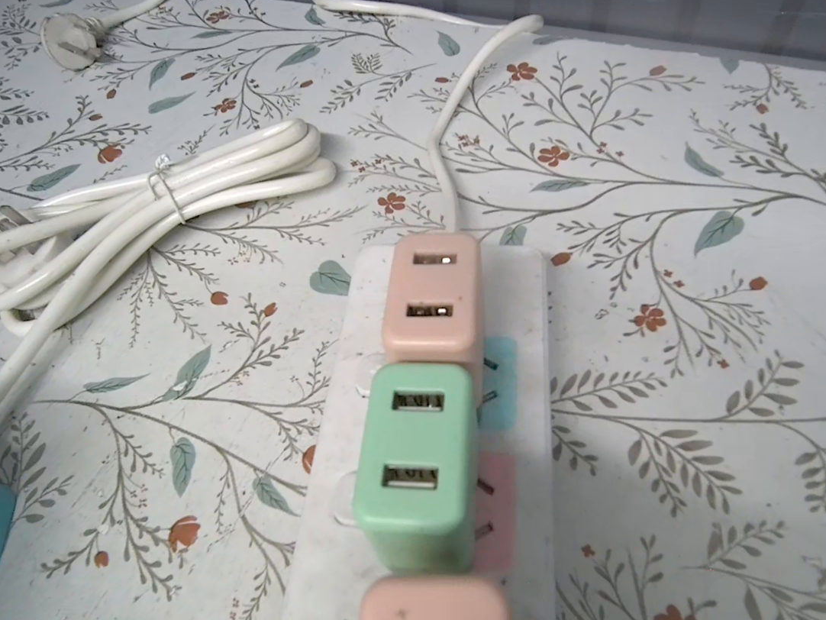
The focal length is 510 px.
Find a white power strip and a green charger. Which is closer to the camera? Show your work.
White power strip: pixel (338, 568), depth ≈ 15.1 cm
Green charger: pixel (420, 440), depth ≈ 11.9 cm
Compare the depths: 11.9 < 15.1
Closer: green charger
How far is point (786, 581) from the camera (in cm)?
16.6
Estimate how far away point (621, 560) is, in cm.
17.4
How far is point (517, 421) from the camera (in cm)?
16.9
